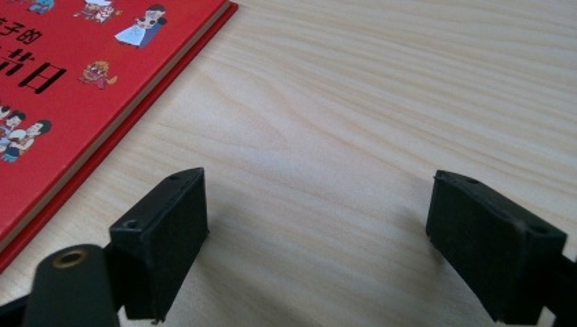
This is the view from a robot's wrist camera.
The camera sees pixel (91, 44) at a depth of 13.3 centimeters.
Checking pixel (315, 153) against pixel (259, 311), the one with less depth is pixel (259, 311).
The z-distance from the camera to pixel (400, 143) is 11.9 centimeters.
